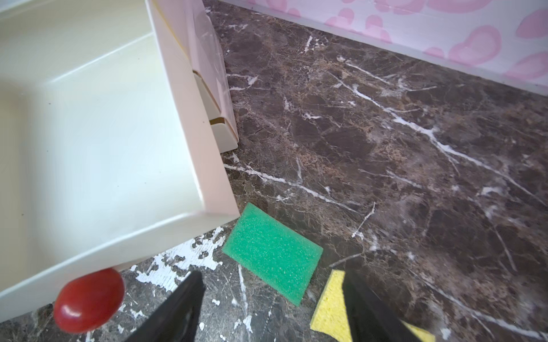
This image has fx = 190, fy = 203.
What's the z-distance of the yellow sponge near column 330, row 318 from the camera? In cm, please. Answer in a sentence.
The yellow sponge near column 330, row 318 sits 21.1 cm from the camera.
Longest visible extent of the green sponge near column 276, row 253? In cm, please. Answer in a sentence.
Measured end to end, the green sponge near column 276, row 253 is approximately 11.3 cm.
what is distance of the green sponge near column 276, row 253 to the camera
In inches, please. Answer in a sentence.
The green sponge near column 276, row 253 is at a depth of 9.6 in.
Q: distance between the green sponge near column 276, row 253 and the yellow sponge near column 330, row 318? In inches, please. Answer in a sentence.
The segment joining the green sponge near column 276, row 253 and the yellow sponge near column 330, row 318 has a length of 3.4 in.
